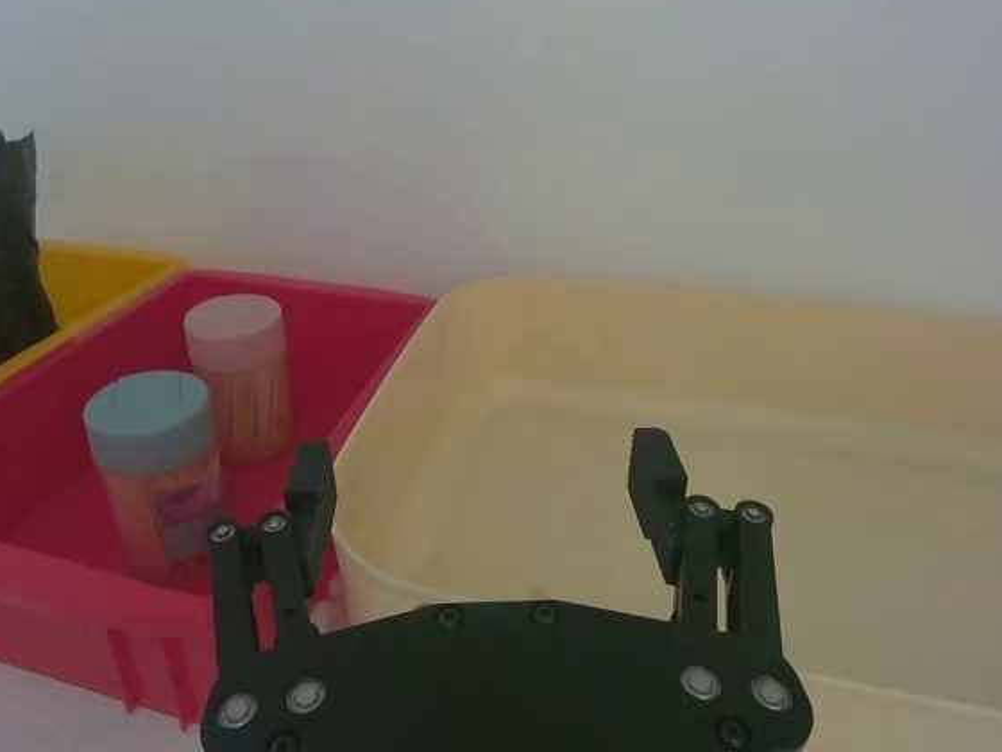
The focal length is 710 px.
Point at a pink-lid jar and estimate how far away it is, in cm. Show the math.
Pixel: (233, 373)
Edge pixels: (231, 296), (249, 457)
Size in the image = √((249 − 231)² + (457 − 296)²) = 162 px
Real size ≈ 8.6 cm
Distance = focal length × real size ÷ size in the image = 710 × 8.6 ÷ 162 = 37.7 cm
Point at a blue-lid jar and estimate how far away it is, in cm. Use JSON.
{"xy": [152, 466], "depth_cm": 28.0}
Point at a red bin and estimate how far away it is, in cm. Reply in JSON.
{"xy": [40, 607], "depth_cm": 21.9}
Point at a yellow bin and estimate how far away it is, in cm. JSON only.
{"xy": [102, 273], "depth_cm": 47.2}
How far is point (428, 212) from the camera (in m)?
0.433
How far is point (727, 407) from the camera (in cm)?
39.3
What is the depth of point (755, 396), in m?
0.389
